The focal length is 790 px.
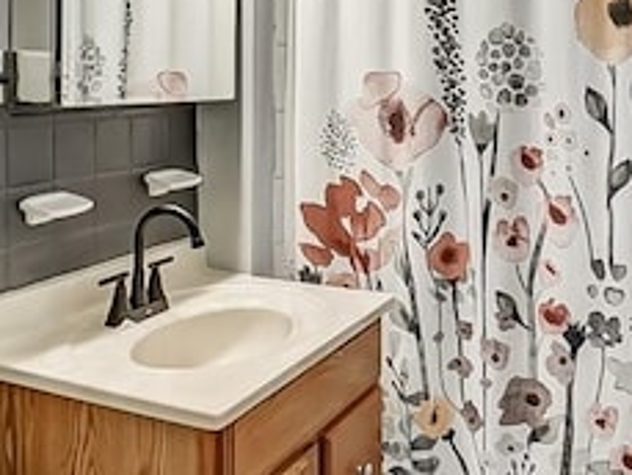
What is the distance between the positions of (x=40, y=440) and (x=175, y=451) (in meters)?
0.27

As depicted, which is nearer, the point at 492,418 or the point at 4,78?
the point at 4,78

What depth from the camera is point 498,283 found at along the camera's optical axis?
1.80m

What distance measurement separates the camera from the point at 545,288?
1.75 metres

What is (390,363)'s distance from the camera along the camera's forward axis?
195 centimetres

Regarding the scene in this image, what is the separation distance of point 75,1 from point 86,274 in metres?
0.54

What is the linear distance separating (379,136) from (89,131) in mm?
651

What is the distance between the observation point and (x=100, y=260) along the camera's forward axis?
1689 millimetres

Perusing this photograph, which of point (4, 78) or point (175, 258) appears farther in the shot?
point (175, 258)

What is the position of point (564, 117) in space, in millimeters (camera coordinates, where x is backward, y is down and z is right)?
(-1661, -261, 536)

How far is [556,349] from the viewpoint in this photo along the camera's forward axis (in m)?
1.77

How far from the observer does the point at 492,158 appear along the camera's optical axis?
1743 millimetres

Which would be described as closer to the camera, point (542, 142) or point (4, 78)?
point (4, 78)

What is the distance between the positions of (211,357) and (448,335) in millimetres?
541

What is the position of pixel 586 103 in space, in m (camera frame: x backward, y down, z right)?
(-1.64, -0.29, 0.58)

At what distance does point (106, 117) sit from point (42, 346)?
47 cm

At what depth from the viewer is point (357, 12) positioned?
1808 mm

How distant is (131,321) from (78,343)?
0.43ft

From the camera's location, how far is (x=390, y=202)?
73.4 inches

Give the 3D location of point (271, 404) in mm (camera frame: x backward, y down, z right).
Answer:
(-1389, 267, -70)

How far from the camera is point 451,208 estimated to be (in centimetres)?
181
